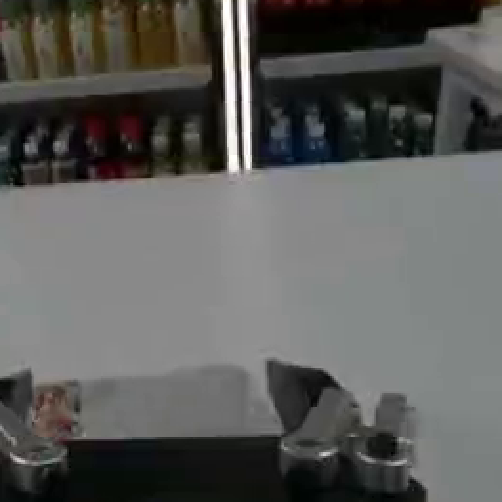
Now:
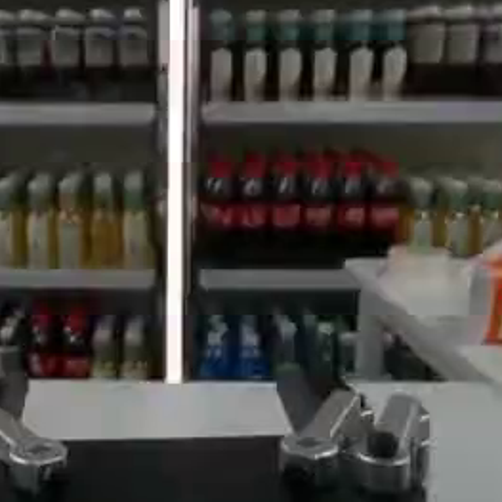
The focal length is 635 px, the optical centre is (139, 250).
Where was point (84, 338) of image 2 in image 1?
[142, 144]
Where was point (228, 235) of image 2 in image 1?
[290, 16]
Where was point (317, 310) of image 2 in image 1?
[387, 93]
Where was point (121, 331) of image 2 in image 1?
[178, 132]
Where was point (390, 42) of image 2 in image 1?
out of view
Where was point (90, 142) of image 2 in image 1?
out of view
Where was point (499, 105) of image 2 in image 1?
out of view
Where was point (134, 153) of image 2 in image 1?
out of view
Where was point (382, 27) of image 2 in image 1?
out of view
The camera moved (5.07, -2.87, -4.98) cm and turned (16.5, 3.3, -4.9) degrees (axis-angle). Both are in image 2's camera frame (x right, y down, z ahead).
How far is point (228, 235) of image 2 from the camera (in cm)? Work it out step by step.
Match in image 1: (290, 16)
Lens distortion: small
With the camera's turn undone = (290, 16) rotated by (-16.5, -3.3, 4.9) degrees = (255, 221)
Shift in x = 255 - 228 = 27 px
Pixels from centre = 255 - 139 = 116 px
Depth = (focal length × move right - pixels from centre × move ahead) / shift = (635 × 5.07 - 116 × (-4.98)) / 27 = (3219.45 - (-577.68)) / 27 = 3797.13 / 27 = 140.6 cm
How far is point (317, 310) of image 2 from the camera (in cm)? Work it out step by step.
Match in image 1: (387, 93)
Lens distortion: small
With the camera's turn undone = (387, 93) rotated by (-16.5, -3.3, 4.9) degrees = (345, 299)
Shift in x = 345 - 317 = 28 px
Pixels from centre = 345 - 139 = 206 px
Depth = (focal length × move right - pixels from centre × move ahead) / shift = (635 × 5.07 - 206 × (-4.98)) / 28 = (3219.45 - (-1025.88)) / 28 = 4245.33 / 28 = 151.6 cm
